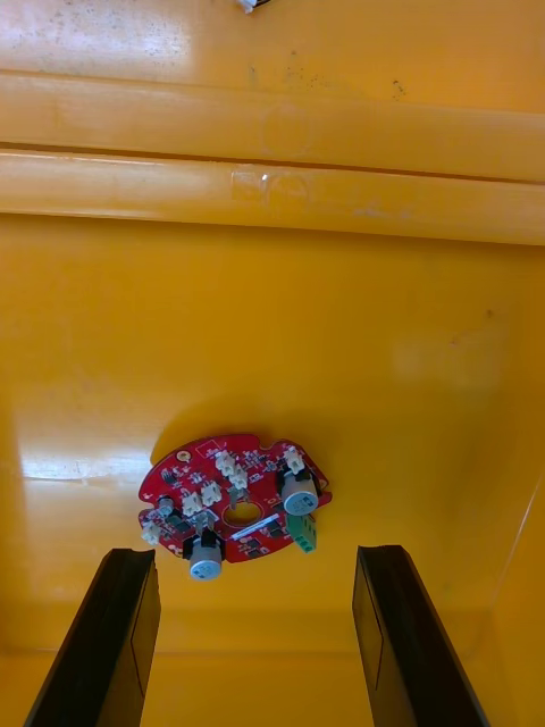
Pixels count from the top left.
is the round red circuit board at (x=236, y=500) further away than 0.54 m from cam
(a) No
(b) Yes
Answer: a
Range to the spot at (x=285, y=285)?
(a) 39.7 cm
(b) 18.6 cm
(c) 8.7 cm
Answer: b
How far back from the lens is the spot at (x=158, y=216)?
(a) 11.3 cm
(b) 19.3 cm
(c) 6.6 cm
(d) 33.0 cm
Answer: a
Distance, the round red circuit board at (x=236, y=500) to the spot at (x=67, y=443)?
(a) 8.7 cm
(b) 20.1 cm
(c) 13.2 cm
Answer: a
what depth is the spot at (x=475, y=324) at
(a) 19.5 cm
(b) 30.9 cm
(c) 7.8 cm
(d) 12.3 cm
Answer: a
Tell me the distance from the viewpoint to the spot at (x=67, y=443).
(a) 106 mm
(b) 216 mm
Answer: b
